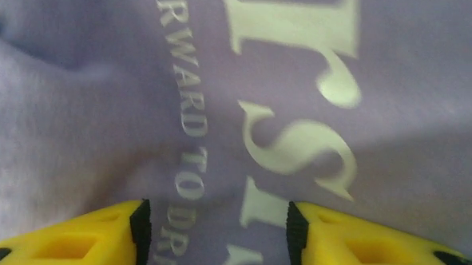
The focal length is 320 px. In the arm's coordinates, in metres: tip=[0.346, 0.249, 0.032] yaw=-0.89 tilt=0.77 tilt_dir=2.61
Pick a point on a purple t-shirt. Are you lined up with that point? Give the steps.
Purple t-shirt: at (222, 67)
Going straight down, the gripper lands at: (219, 215)
Gap right in the picture ≈ -0.011 m
Gap up in the picture ≈ 0.042 m
Picture right, in the arm's axes = (cos(yaw), sin(yaw)) = (cos(-0.89), sin(-0.89)) = (0.629, -0.777)
Picture up, in the arm's axes = (-sin(yaw), cos(yaw)) = (0.777, 0.629)
Move = gap right * picture right + gap up * picture up = -0.011 * (0.629, -0.777) + 0.042 * (0.777, 0.629) = (0.026, 0.035) m
New position = tip + move = (0.346, 0.249) + (0.026, 0.035) = (0.372, 0.284) m
Distance to move = sqrt(0.026^2 + 0.035^2) = 0.044 m
Lined up (within 0.02 m)? 0.044 >= 0.02, so no
